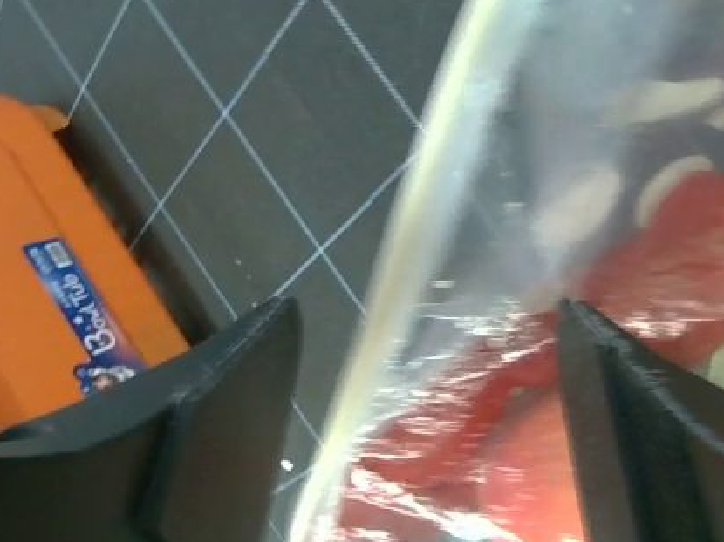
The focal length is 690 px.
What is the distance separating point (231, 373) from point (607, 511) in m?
0.060

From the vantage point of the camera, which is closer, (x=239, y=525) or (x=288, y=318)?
(x=239, y=525)

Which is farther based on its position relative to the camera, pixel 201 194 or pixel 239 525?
pixel 201 194

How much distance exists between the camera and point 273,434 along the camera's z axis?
0.412ft

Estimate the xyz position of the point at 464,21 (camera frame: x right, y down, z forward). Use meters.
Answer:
(0.050, -0.120, 0.321)

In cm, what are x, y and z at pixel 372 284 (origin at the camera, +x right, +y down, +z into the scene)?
(0.7, 0.8, 40.8)

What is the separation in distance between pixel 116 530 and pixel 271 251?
1.273 ft

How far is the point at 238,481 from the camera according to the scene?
0.106 m

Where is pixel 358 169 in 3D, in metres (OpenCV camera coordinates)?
(-0.001, -0.057, 0.388)

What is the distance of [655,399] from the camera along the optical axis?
0.091 m

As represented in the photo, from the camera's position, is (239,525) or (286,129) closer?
(239,525)

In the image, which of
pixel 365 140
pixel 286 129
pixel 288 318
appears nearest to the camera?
pixel 288 318

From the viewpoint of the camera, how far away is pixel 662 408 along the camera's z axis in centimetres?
8.9

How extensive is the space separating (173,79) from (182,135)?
0.037 m

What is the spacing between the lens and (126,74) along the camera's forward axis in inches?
19.20

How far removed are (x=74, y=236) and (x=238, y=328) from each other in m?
0.399

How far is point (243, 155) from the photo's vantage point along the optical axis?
17.37 inches

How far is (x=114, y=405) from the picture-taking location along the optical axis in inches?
3.52

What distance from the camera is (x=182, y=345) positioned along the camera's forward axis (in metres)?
0.492

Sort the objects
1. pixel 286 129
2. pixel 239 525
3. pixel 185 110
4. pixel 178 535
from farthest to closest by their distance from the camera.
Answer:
pixel 185 110
pixel 286 129
pixel 239 525
pixel 178 535

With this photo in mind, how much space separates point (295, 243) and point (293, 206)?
2.4 cm

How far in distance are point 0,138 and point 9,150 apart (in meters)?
0.011

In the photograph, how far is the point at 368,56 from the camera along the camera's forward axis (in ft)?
1.185
